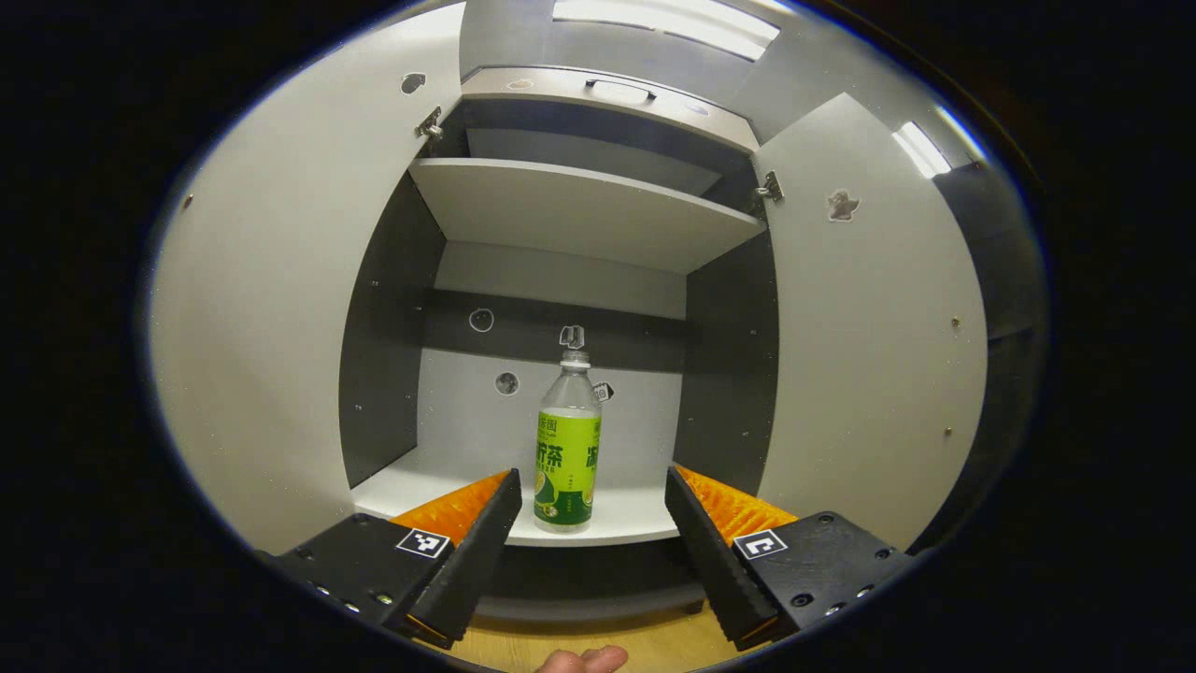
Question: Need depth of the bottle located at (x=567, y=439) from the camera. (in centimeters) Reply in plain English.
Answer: The bottle located at (x=567, y=439) sits 24.4 cm from the camera.

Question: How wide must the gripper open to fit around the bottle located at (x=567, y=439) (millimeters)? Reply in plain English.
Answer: Side to side, the width of the bottle located at (x=567, y=439) is about 55 mm.

